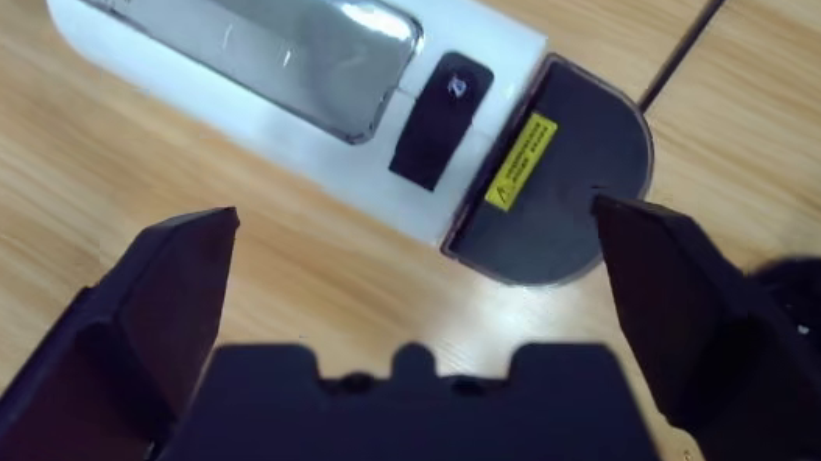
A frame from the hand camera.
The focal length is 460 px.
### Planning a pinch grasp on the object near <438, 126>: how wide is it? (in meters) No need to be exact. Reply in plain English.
The span of the object near <438, 126> from edge to edge is 0.02 meters.

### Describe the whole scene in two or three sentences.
A white device with rounded ends lies diagonally on a light wood-grain surface, with a shiny grey panel, a black rectangular patch and a dark end section bearing a yellow warning label. A thin dark cord or rod runs from near the dark end towards the top edge. The dark fingers of a gripper frame the view from the left, right and bottom.

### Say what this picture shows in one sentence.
A robot gripper's open dark jaws are seen above a wooden surface on which a white and dark grey device with a yellow label is lying.

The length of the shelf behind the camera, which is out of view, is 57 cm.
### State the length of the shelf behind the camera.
57 cm

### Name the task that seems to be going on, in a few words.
Possibly reaching for the white device; the gripper is open and empty.

